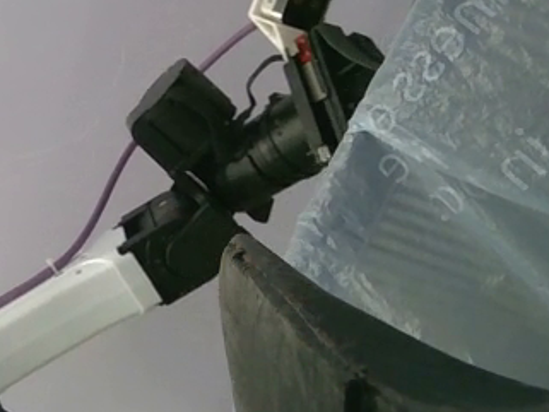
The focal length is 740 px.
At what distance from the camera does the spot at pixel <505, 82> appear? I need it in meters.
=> 0.225 m or so.
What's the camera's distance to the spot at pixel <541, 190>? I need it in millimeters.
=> The spot at pixel <541, 190> sits about 227 mm away.
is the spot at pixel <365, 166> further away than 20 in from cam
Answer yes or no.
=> No.
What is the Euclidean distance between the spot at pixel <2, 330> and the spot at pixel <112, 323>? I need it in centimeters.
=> approx 8.2 cm
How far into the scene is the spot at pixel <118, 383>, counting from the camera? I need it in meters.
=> Approximately 0.951 m.
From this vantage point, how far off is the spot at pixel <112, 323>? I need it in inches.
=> 21.7 in from the camera.
